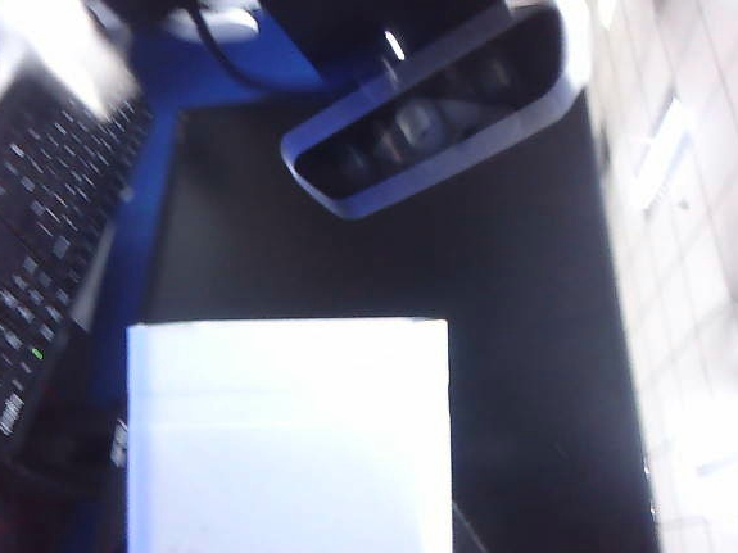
How far is point [646, 46] from me, looking through this camera? Round it.
~397 centimetres
Need depth of point [591, 515] from the camera. Round it.
~34 centimetres
Give me the range from the camera to point [240, 531]. Round it.
~8 centimetres
which is nearer, point [286, 63] or point [412, 297]
point [412, 297]
i need the depth for point [283, 162]
Round it.
~50 centimetres
How far is point [167, 543] from point [412, 297]? Round it.
~35 centimetres
depth of point [167, 543]
Round it.
~8 centimetres
